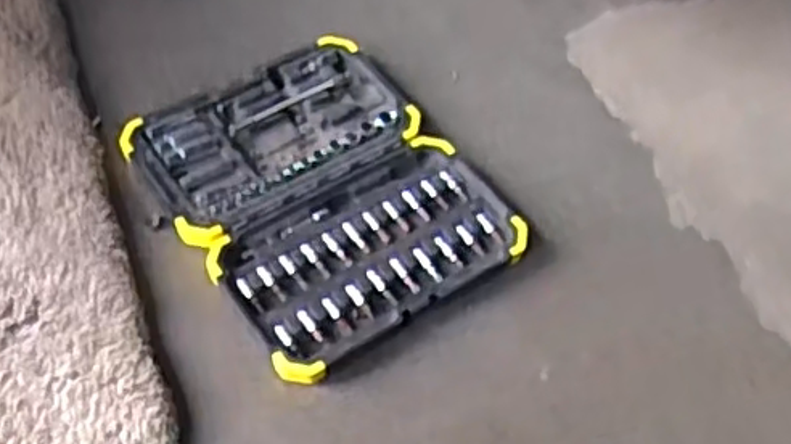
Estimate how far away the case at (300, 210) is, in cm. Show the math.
Edges: (197, 95), (392, 329)
Real size ~ 28.4 cm
Size in pixels = sqrt((392 - 197)**2 + (329 - 95)**2) = 305 px
Focal length ~ 920 px
Depth = focal length * real size / size in pixels = 920 * 28.4 / 305 = 85.7 cm
